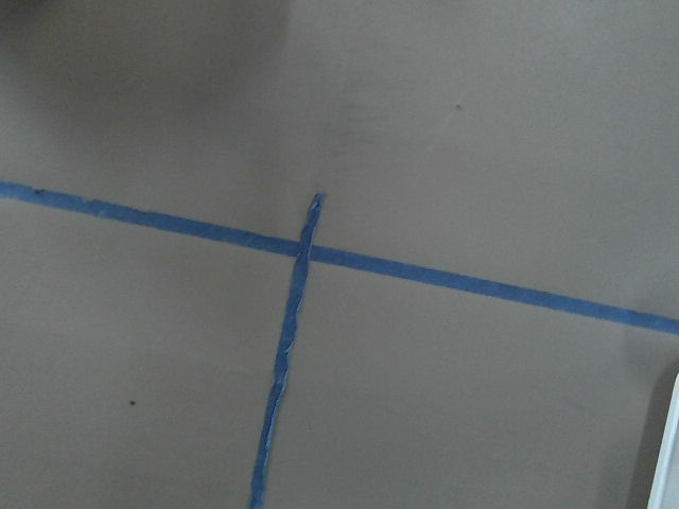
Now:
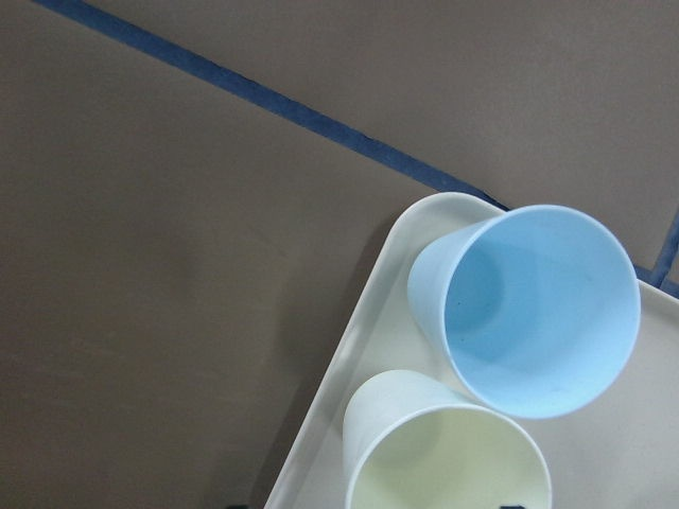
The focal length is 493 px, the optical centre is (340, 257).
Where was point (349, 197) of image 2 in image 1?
[634, 363]
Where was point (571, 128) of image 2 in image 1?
out of view
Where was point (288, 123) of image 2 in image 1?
[578, 318]
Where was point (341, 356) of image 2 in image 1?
[654, 487]
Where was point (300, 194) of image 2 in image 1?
[598, 369]
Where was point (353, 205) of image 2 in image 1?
[638, 368]
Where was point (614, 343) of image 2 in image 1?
out of view
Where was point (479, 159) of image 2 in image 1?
out of view
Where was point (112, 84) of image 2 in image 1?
[449, 321]
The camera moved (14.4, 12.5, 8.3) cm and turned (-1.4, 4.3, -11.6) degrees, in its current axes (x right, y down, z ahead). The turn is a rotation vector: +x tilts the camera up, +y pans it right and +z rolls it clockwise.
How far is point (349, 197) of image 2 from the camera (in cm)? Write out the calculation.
Match in image 1: (634, 363)
Lens distortion: small
With the camera's turn undone = (634, 363) rotated by (1.4, -4.3, 11.6) degrees = (560, 397)
Disparity in x = 560 - 349 = 211 px
Pixels from centre = 560 - 340 = 220 px
Depth = (focal length × move right - pixels from centre × move ahead) / disparity = (493 × 14.4 - 220 × 8.3) / 211 = (7099.2 - 1826) / 211 = 5273.2 / 211 = 25.0 cm
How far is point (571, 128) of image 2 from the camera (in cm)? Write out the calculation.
Match in image 1: out of view, so can't triangulate
Estimated depth ≈ 26.2 cm
